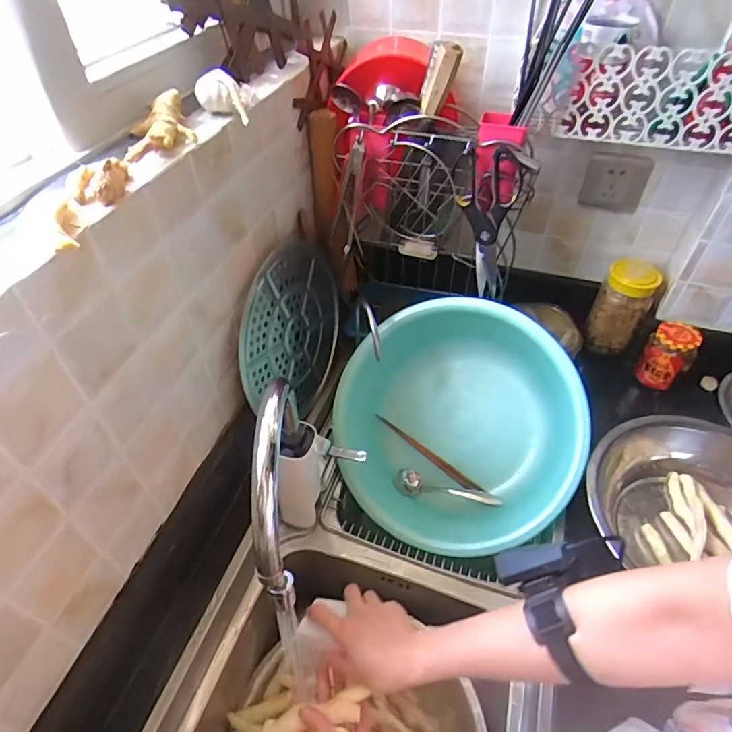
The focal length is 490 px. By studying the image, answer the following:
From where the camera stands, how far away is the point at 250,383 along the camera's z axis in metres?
0.670

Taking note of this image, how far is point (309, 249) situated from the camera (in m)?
0.744

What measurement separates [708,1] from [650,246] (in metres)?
0.337

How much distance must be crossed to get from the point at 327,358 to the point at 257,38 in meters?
0.468

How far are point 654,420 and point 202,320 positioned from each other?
64.8 centimetres

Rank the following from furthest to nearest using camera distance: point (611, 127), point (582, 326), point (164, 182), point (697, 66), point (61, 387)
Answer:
1. point (582, 326)
2. point (611, 127)
3. point (697, 66)
4. point (164, 182)
5. point (61, 387)

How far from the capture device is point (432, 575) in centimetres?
69.8

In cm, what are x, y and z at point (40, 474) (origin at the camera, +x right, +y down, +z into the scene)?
(-26.1, 8.7, 39.6)

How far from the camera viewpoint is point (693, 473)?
71.7cm

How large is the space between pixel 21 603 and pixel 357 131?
651mm

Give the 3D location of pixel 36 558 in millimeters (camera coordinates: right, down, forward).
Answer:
(-278, 162, 416)

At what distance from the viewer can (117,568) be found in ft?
1.729

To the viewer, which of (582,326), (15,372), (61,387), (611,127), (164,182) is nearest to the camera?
(15,372)

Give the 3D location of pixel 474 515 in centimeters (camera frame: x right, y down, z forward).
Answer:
(17.7, 24.3, 79.9)

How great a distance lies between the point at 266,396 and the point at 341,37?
0.604m

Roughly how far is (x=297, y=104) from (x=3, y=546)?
1.978 feet

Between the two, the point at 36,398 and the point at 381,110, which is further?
the point at 381,110

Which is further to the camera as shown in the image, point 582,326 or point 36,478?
point 582,326

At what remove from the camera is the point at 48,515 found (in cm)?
41.3

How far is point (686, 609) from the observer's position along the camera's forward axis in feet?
1.189

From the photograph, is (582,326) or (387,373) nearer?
(387,373)

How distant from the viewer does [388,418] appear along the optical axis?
34.37 inches

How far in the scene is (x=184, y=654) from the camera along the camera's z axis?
23.37 inches
